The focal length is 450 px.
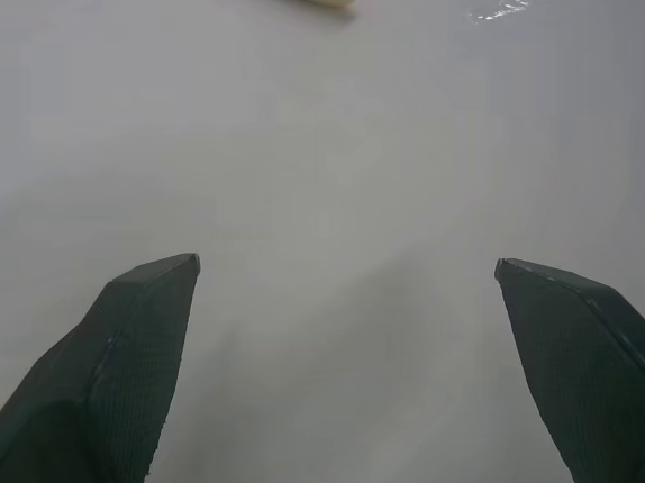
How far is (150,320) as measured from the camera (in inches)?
2.82

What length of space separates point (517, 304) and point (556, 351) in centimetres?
1.7

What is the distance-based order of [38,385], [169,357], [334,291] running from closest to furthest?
[38,385], [169,357], [334,291]

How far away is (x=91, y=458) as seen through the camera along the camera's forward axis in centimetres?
5.7

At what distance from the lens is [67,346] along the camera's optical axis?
0.201 ft

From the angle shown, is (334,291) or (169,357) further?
(334,291)

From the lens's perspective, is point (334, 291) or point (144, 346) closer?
point (144, 346)

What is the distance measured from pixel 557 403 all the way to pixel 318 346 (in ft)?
0.218

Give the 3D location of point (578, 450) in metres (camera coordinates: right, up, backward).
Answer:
(0.041, -0.033, -0.070)

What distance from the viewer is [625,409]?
6.2 cm

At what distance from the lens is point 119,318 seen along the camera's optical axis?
6.5 cm

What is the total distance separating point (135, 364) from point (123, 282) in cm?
1.4

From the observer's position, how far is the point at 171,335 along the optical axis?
81 millimetres

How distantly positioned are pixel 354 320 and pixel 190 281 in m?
0.054

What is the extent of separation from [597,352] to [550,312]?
0.013 meters

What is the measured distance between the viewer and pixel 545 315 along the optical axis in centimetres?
8.1

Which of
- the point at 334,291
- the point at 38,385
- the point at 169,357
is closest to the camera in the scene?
the point at 38,385

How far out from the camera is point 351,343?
128 mm

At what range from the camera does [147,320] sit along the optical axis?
0.071m

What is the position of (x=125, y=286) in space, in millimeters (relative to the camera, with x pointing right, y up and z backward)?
(-32, -7, -72)

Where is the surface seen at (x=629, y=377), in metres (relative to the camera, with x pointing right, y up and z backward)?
(0.043, -0.019, -0.062)
